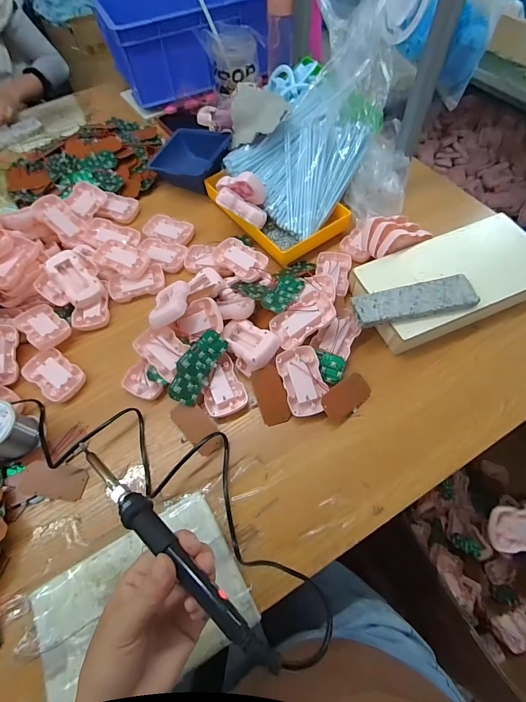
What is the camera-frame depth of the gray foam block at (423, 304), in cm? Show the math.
Edge pixels: (354, 314), (474, 290)
Real size across the view ≈ 16.2 cm
Apparent size = √((474 - 354)² + (314 - 290)²) = 122 px
Focal length ≈ 330 px
Distance = focal length × real size / apparent size = 330 × 16.2 / 122 = 43.8 cm
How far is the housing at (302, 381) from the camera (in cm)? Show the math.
Edge pixels: (293, 349), (315, 415)
Real size across the view ≈ 9.1 cm
Apparent size = √((315 - 293)² + (415 - 349)²) = 70 px
Distance = focal length × real size / apparent size = 330 × 9.1 / 70 = 42.9 cm
